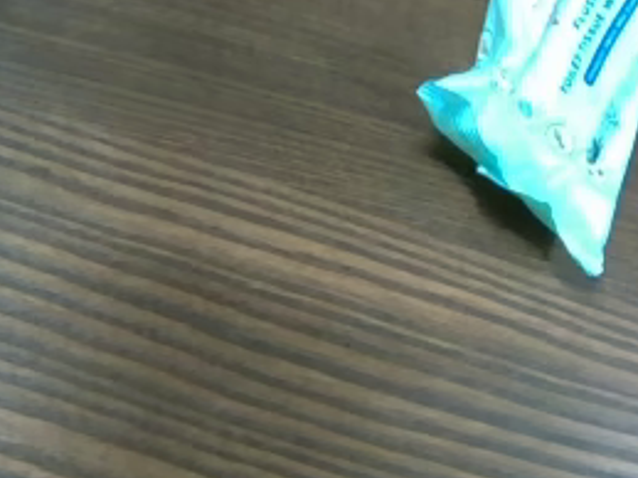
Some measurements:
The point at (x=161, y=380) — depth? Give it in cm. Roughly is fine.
It's 23 centimeters away.
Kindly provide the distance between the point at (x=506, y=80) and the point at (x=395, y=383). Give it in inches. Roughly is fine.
My estimate is 4 inches.
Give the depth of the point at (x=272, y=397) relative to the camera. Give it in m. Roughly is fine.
Approximately 0.23 meters.
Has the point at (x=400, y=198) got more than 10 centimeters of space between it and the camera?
Yes
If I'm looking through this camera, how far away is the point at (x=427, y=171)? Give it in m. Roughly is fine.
I'd estimate 0.28 meters.
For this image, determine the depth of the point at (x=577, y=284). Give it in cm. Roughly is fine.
Roughly 28 centimeters.
